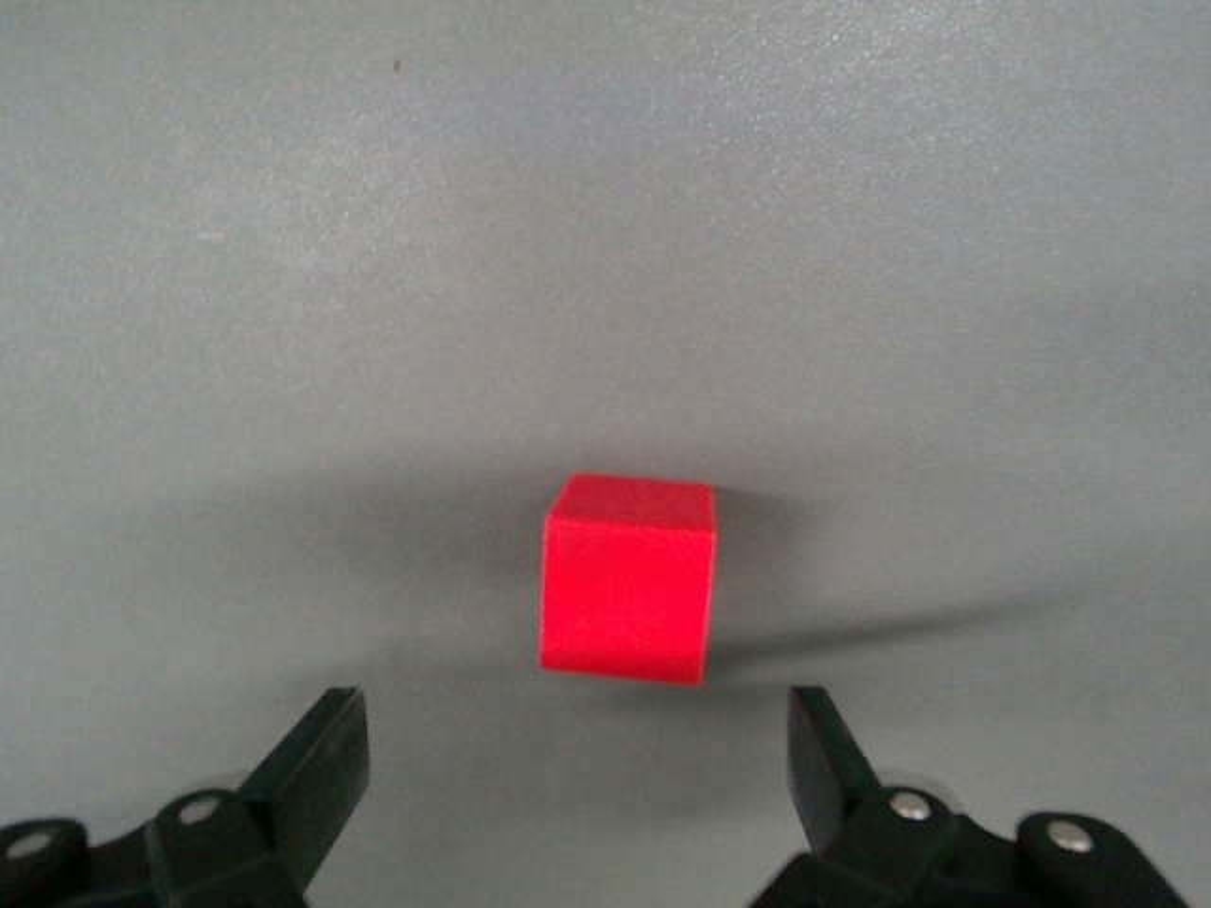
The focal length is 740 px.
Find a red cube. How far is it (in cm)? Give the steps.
Location: (629, 577)
Opposite edges: (541, 570), (713, 586)
Size in the image = sqrt((713 - 541)**2 + (586 - 570)**2) = 173 px
Actual size ~ 3.4 cm
Depth = focal length * actual size / size in the image = 740 * 3.4 / 173 = 14.5 cm
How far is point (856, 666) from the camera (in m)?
0.18
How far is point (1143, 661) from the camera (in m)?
0.18
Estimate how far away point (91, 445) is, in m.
0.19
